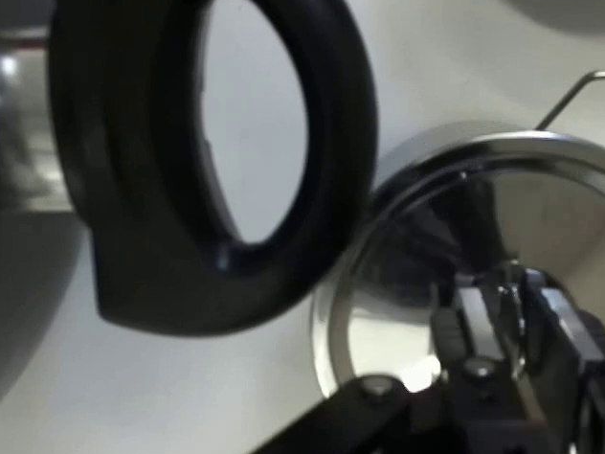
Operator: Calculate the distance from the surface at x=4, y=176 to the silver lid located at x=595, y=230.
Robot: roughly 14.5 cm
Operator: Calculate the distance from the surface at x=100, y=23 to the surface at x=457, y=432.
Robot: roughly 8.8 cm
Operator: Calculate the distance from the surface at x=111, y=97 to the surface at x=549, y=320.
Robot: roughly 9.8 cm
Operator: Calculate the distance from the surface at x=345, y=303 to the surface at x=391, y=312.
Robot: roughly 1.3 cm
